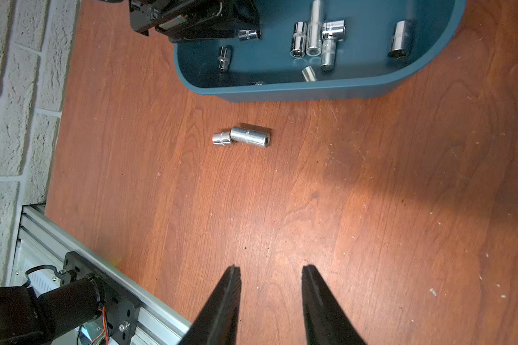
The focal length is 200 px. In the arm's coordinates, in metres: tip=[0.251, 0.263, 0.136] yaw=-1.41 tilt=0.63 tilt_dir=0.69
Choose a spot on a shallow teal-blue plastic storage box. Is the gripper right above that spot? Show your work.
Shallow teal-blue plastic storage box: at (286, 9)
Spot straight below the gripper: (317, 225)
Offset right in the image ≈ -0.033 m
Offset up in the image ≈ 0.234 m
Image right, in the arm's axes = (cos(yaw), sin(yaw)) = (cos(-1.41), sin(-1.41)) = (0.160, -0.987)
Image up, in the arm's axes = (-sin(yaw), cos(yaw)) = (0.987, 0.160)
Move = offset right · image right + offset up · image up = -0.033 · (0.160, -0.987) + 0.234 · (0.987, 0.160) = (0.226, 0.070) m
New position = tip + move = (0.251, 0.263) + (0.226, 0.070) = (0.477, 0.333) m
Length of the move = √(0.226² + 0.070²) = 0.237 m
Lined up (within 0.02 m)? 0.237 ≥ 0.02, so no
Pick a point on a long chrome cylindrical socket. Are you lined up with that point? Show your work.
Long chrome cylindrical socket: at (300, 27)
Spot straight below the gripper: (317, 225)
Offset right in the image ≈ -0.013 m
Offset up in the image ≈ 0.200 m
Image right, in the arm's axes = (cos(yaw), sin(yaw)) = (cos(-1.41), sin(-1.41)) = (0.160, -0.987)
Image up, in the arm's axes = (-sin(yaw), cos(yaw)) = (0.987, 0.160)
Move = offset right · image right + offset up · image up = -0.013 · (0.160, -0.987) + 0.200 · (0.987, 0.160) = (0.195, 0.045) m
New position = tip + move = (0.251, 0.263) + (0.195, 0.045) = (0.446, 0.308) m
Length of the move = √(0.195² + 0.045²) = 0.200 m
Lined up (within 0.02 m)? 0.200 ≥ 0.02, so no
